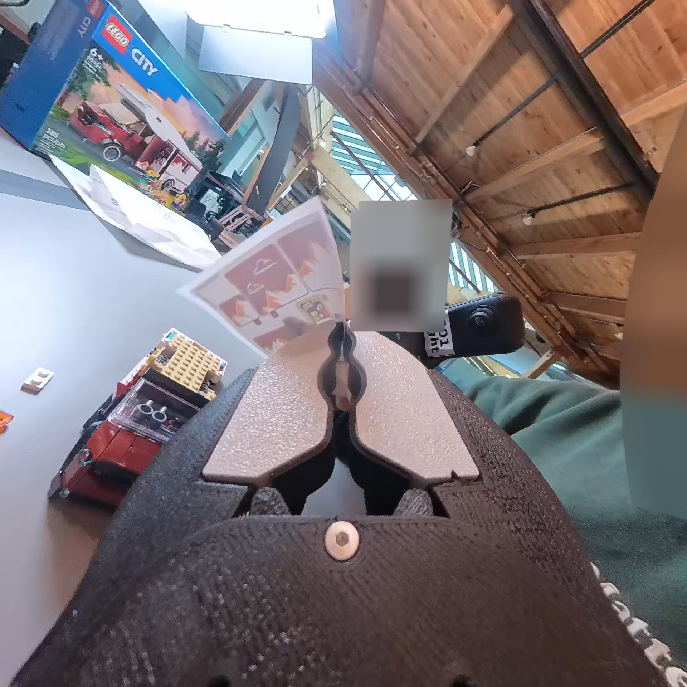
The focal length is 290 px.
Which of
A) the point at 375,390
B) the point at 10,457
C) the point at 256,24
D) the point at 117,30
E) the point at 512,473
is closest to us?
the point at 512,473

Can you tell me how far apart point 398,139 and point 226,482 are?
19.627 ft

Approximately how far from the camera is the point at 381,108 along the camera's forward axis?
183.81 inches

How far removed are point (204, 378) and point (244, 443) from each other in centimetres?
23.6

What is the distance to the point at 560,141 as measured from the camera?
9.691 feet

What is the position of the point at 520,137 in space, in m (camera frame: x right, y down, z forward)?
(2.013, -2.334, 3.273)

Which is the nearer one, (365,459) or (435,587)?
(435,587)

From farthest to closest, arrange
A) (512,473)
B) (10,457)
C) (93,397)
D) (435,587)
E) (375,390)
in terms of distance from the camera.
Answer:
(93,397) → (10,457) → (375,390) → (512,473) → (435,587)

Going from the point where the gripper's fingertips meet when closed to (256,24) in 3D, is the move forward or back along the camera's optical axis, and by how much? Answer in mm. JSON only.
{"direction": "forward", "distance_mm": 386}

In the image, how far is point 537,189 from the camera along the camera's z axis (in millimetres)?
3692

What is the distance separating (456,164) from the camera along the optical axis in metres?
4.529

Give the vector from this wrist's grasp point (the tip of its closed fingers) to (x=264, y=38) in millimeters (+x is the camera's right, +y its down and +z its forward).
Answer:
(-148, -567, 399)

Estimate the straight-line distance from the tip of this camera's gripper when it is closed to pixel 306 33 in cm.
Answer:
68.3

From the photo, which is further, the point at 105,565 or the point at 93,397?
the point at 93,397

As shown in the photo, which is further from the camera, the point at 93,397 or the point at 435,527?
the point at 93,397

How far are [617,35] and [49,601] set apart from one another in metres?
3.586

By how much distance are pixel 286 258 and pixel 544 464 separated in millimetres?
314

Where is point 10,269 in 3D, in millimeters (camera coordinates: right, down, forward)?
(-261, -58, 226)

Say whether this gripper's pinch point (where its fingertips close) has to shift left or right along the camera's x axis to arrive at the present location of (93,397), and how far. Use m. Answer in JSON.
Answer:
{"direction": "left", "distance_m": 0.168}

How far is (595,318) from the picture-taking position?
496.1 cm

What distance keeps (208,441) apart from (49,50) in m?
0.636

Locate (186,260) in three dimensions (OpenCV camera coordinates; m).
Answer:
(-0.269, -0.143, 0.494)

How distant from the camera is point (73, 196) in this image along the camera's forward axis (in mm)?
401

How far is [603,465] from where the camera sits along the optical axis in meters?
0.251

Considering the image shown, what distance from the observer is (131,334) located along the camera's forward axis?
27.0 cm

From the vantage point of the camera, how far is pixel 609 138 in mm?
2191

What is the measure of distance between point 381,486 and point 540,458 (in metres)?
0.298
